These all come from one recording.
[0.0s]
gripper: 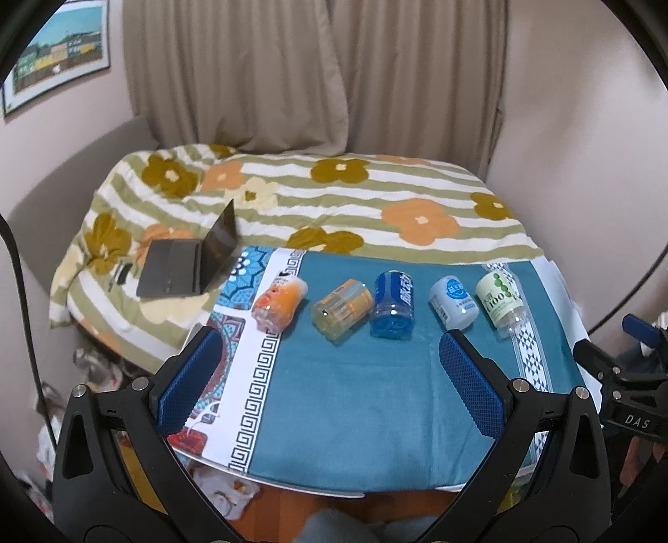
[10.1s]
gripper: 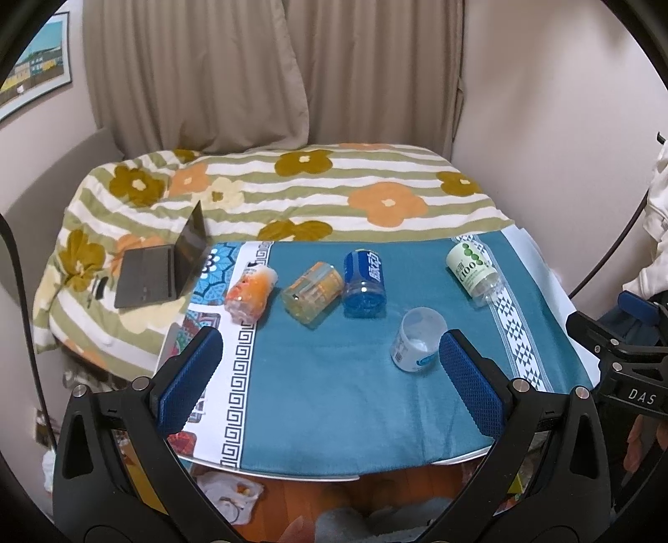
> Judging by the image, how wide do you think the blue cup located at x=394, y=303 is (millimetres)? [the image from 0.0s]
56
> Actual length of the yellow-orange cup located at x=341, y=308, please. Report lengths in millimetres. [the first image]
96
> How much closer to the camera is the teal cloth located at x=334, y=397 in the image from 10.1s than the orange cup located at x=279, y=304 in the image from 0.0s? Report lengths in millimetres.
58
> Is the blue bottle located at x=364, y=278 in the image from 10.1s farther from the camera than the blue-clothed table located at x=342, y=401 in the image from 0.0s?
Yes.
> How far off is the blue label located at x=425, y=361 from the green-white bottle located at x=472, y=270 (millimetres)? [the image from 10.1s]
185
